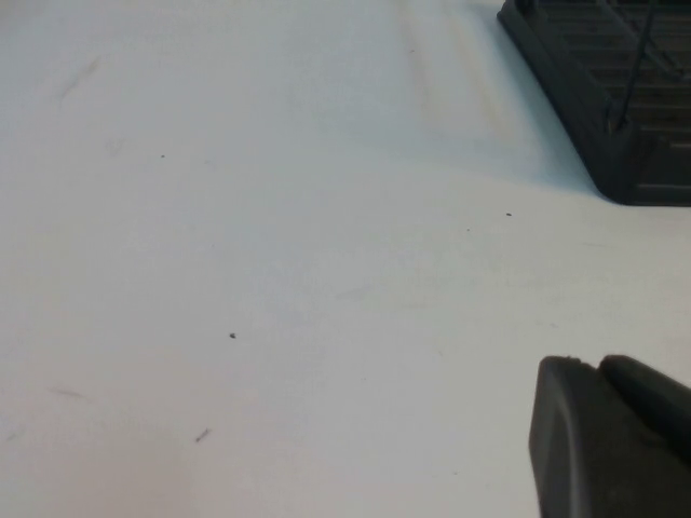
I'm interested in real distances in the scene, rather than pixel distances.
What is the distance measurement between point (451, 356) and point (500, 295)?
0.050 meters

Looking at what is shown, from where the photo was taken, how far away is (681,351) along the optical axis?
297 millimetres

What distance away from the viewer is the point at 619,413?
0.313 ft

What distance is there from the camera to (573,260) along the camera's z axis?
0.345m

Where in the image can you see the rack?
[621,103]

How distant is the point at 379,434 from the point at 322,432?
23mm

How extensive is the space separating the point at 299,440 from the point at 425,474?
5.0cm

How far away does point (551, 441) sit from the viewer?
105 mm

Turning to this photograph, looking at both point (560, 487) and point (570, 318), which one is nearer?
point (560, 487)

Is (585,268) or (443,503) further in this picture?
(585,268)

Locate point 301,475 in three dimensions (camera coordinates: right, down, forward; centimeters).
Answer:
(-1.4, 7.8, 24.7)

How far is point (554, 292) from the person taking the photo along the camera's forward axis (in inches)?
12.86

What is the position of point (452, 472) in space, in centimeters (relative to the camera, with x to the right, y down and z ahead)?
(4.3, 7.8, 25.0)

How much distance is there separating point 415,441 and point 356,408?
0.091 feet

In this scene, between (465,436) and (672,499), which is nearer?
(672,499)

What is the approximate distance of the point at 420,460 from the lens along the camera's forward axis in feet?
0.831

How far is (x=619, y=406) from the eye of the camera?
98 mm

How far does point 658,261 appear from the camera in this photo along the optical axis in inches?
13.54
